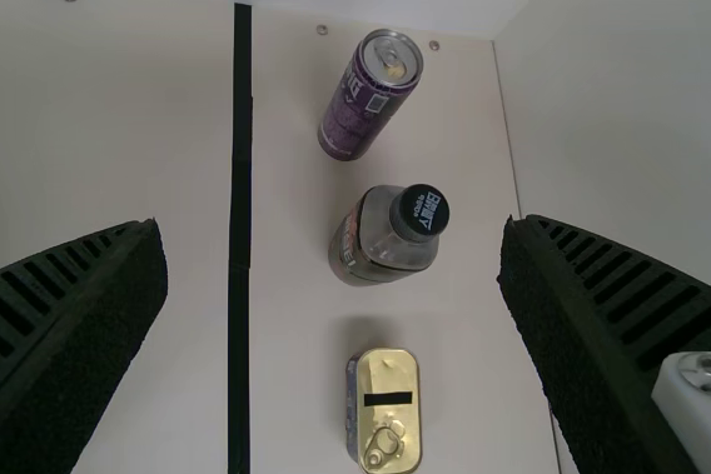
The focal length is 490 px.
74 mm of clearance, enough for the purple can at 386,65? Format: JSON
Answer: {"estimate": true}
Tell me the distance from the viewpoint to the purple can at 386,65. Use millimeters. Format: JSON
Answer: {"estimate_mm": 389}
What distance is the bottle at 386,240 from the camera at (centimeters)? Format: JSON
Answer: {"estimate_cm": 36.1}
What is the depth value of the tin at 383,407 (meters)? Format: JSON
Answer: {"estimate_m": 0.410}
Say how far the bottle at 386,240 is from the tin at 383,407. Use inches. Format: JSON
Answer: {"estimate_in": 6.0}
